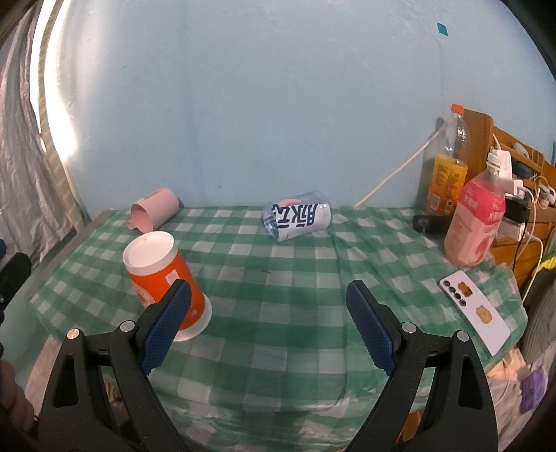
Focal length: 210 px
How far is point <232, 179> away from the blue-and-white cup at <297, 216>? No need to be exact.
Around 0.20 m.

Roughly how far is point <121, 270> from point <304, 390> in the actual scene? No need to be exact.
~0.34 m

Could you estimate how far the blue-and-white cup at <297, 216> is from the camera? No need to be exact.
Estimated at 0.34 m.

Roughly how far is point <237, 327> from point <382, 258> in the actual scene? No need to be exact.
About 0.24 m apart.

depth of point <407, 130>
No need to be exact.
Looks like 0.36 m.

Straight-line distance, point <407, 130> to point <191, 169>? No need to be exact.
Close to 0.49 m.

I want to know how far point <237, 327> is from the camera. No need to be exact.
Its depth is about 0.23 m.

I need to know which is nearer the camera, point <382, 258> or point <304, 390>.
Point <304, 390>.

